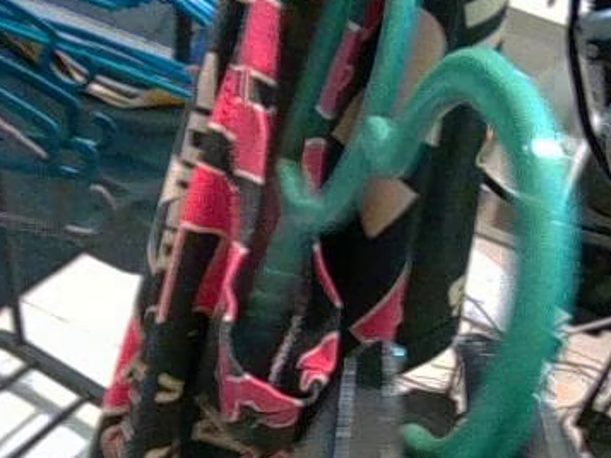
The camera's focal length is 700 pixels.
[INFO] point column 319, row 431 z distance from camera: 0.08 m
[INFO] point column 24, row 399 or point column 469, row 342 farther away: point column 24, row 399
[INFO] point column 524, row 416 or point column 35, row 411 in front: point column 524, row 416
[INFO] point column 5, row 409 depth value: 0.98 m
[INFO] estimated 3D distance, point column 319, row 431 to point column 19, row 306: 0.94 m
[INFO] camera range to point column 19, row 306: 0.94 m
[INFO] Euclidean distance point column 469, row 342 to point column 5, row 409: 1.03 m
